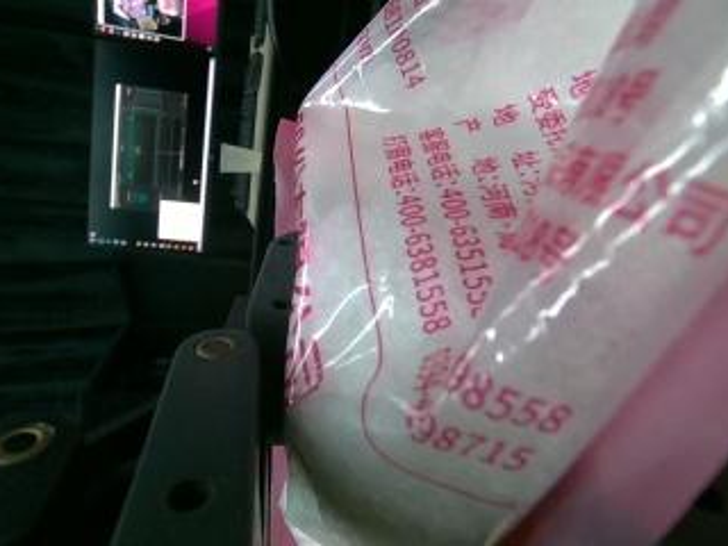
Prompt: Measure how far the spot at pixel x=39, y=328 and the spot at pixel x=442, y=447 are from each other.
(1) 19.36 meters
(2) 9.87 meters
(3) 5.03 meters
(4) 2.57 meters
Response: 4

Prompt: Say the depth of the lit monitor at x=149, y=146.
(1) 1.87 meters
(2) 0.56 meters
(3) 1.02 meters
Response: 1

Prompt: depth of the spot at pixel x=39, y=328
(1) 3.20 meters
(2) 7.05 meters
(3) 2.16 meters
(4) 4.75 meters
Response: 3

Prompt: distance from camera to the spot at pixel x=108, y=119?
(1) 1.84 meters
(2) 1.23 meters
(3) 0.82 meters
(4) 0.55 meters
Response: 1

